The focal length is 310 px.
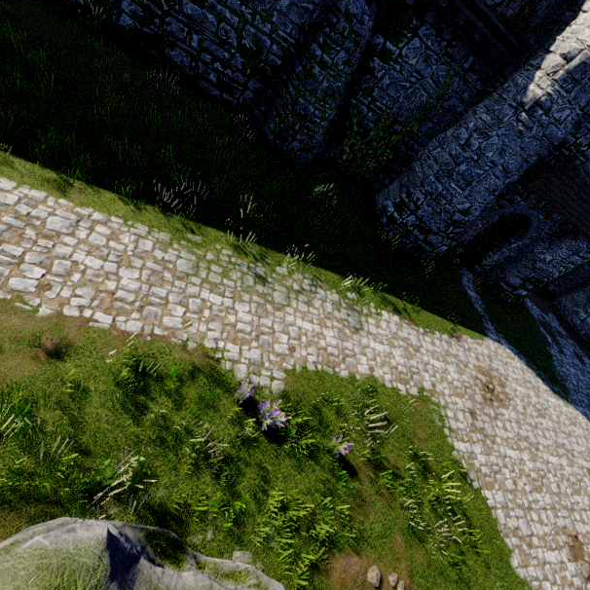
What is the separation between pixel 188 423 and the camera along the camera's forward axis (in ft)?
19.8

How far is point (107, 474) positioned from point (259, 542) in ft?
9.78

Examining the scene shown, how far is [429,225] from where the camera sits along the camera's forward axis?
1465 centimetres

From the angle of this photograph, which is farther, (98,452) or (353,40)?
(353,40)

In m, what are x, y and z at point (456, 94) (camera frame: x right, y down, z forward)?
(7.19, -8.91, 14.03)

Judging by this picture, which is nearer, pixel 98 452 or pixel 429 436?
pixel 98 452

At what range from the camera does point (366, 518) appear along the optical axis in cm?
685

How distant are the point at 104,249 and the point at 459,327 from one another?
13671mm

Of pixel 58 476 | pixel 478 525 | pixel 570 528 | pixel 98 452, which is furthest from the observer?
pixel 570 528

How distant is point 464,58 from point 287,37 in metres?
7.32

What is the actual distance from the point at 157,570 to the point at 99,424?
239 centimetres

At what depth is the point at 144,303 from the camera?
6963mm

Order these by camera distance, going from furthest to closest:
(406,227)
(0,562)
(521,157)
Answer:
(406,227), (521,157), (0,562)

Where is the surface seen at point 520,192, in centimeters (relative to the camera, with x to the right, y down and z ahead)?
(947, -430, 1315)

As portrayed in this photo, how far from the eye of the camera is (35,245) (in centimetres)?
642

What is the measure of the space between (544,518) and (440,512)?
4.93 metres

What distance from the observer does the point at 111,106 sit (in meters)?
10.0

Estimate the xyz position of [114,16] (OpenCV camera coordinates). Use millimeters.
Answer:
(-6750, -10413, 11795)

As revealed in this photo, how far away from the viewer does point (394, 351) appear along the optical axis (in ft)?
34.4

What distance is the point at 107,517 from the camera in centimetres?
464

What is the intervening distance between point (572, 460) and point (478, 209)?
11.2 metres

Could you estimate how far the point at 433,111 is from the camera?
1457cm

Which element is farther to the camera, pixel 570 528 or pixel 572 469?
pixel 572 469
